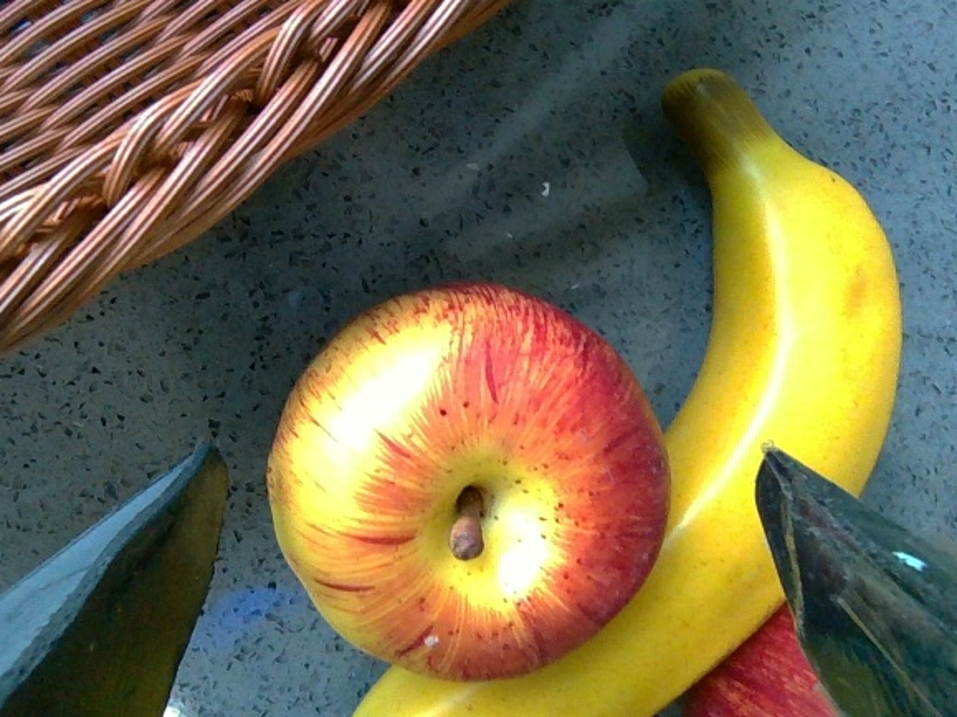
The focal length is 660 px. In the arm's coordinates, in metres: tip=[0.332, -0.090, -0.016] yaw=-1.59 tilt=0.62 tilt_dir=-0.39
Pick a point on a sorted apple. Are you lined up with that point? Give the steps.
Sorted apple: at (470, 476)
Spot straight below the gripper: (479, 465)
Gap right in the image ≈ 0.000 m
Gap up in the image ≈ -0.002 m
Image right, in the arm's axes = (cos(yaw), sin(yaw)) = (cos(-1.59), sin(-1.59)) = (-0.019, -1.000)
Image up, in the arm's axes = (-sin(yaw), cos(yaw)) = (1.000, -0.019)
Move = gap right × image right + gap up × image up = 0.000 × (-0.019, -1.000) + (-0.002) × (1.000, -0.019) = (-0.002, 0.000) m
Goal = tip + move = (0.332, -0.090) + (-0.002, 0.000) = (0.330, -0.090) m
Distance to move = √((-0.002)² + 0.000²) = 0.002 m
Lined up (within 0.02 m)? 0.002 < 0.02, so yes
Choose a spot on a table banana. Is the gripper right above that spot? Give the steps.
Table banana: at (804, 344)
Spot straight below the gripper: (479, 465)
Gap right in the image ≈ 0.083 m
Gap up in the image ≈ 0.022 m
Image right, in the arm's axes = (cos(yaw), sin(yaw)) = (cos(-1.59), sin(-1.59)) = (-0.019, -1.000)
Image up, in the arm's axes = (-sin(yaw), cos(yaw)) = (1.000, -0.019)
Move = gap right × image right + gap up × image up = 0.083 × (-0.019, -1.000) + 0.022 × (1.000, -0.019) = (0.020, -0.083) m
Goal = tip + move = (0.332, -0.090) + (0.020, -0.083) = (0.352, -0.173) m
Distance to move = √(0.020² + (-0.083)²) = 0.085 m
Lined up (within 0.02 m)? 0.085 ≥ 0.02, so no
